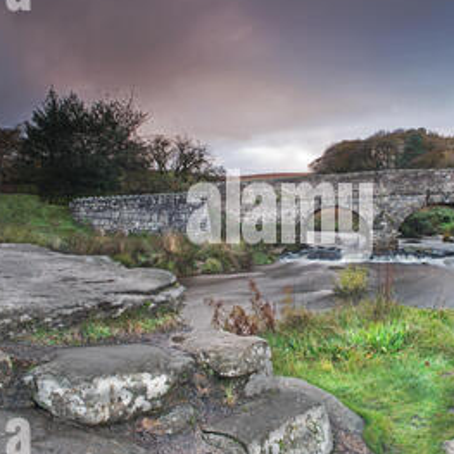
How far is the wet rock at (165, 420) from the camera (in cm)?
199.5
